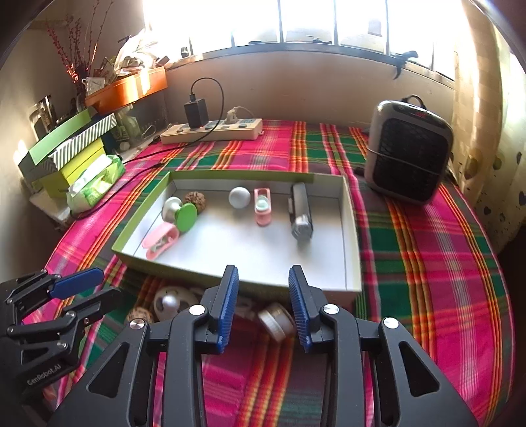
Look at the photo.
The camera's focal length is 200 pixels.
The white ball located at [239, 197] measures 1.0 inches across.
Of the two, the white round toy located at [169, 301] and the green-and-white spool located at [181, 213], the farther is the green-and-white spool.
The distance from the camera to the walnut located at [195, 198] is 9.3 inches.
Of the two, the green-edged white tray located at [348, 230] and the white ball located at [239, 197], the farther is the white ball.
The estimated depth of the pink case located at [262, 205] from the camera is 8.6 inches.
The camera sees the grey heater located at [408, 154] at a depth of 7.5 inches.
